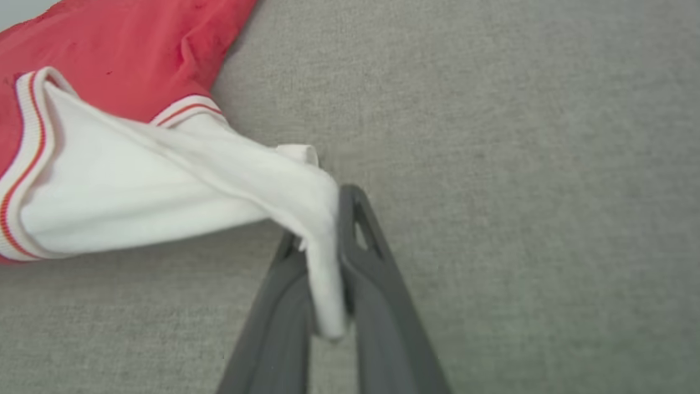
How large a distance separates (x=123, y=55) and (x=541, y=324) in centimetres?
25.6

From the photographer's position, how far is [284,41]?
227 millimetres

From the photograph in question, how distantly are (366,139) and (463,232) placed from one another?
0.187 ft

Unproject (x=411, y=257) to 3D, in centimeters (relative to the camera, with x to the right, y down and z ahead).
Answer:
(2.1, 2.0, 14.3)

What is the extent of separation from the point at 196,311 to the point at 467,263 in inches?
3.82

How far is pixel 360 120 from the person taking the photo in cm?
18.0

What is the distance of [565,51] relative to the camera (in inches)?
7.15

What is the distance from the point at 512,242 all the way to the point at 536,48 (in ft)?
0.325

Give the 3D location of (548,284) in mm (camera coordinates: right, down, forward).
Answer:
(62, 27, 132)

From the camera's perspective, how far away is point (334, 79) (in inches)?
7.81

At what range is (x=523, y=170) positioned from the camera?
15.3cm

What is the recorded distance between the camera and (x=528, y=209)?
0.475ft

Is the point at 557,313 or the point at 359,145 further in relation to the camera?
the point at 359,145

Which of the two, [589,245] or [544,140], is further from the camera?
[544,140]

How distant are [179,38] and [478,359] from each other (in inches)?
8.88

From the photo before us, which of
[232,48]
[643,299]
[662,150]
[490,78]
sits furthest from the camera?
[232,48]

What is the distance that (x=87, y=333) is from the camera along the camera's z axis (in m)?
0.151

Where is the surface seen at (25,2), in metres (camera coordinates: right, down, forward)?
(-0.442, -0.265, 0.506)

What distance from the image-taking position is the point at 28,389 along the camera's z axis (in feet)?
0.476

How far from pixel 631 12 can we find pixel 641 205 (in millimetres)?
107

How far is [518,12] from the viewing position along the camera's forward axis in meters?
0.202

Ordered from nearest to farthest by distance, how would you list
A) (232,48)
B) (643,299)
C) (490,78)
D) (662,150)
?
(643,299) < (662,150) < (490,78) < (232,48)

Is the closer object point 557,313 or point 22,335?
point 557,313
